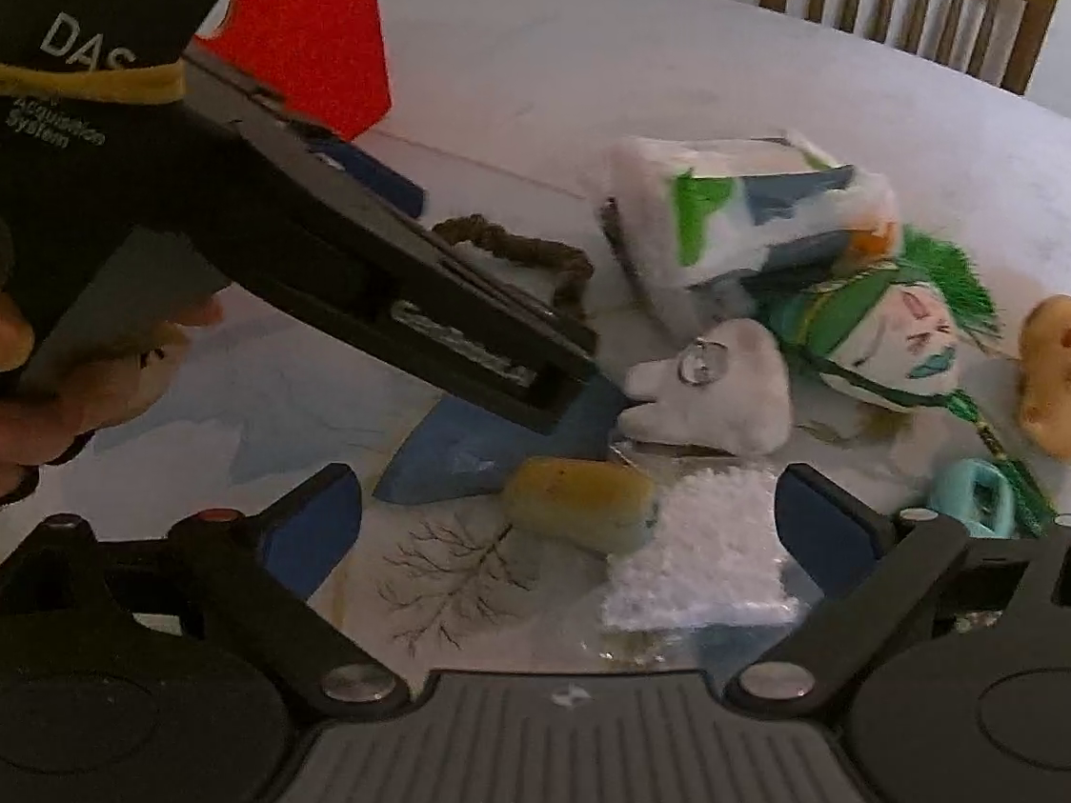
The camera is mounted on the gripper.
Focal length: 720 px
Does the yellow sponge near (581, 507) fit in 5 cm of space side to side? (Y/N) Y
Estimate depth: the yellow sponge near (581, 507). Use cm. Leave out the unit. 18.7
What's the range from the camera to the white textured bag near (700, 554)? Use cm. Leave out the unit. 19.1
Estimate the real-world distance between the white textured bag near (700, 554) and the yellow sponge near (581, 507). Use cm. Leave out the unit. 3.8
